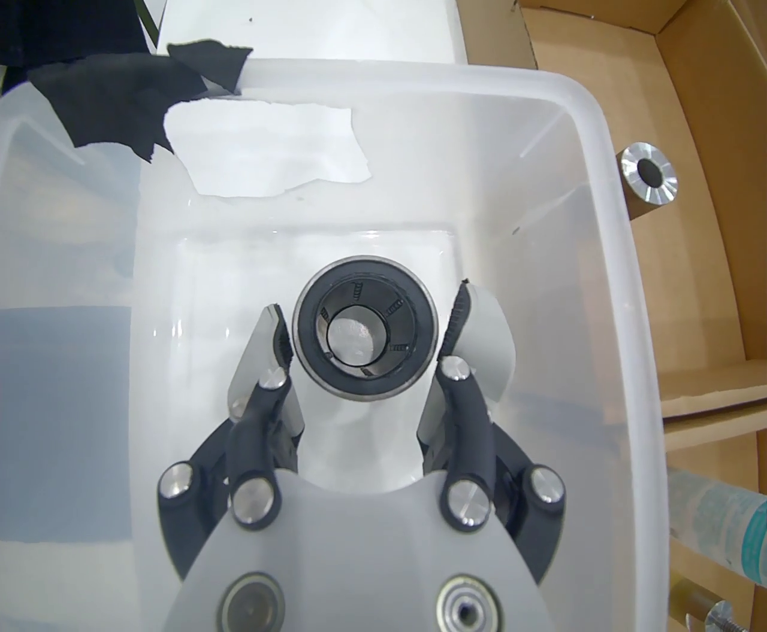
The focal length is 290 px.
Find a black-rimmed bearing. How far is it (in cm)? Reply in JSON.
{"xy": [363, 319], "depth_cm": 16.6}
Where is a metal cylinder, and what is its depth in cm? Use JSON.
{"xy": [648, 176], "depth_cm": 14.2}
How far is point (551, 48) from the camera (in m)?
0.215
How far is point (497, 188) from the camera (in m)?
0.136
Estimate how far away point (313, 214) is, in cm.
16.4
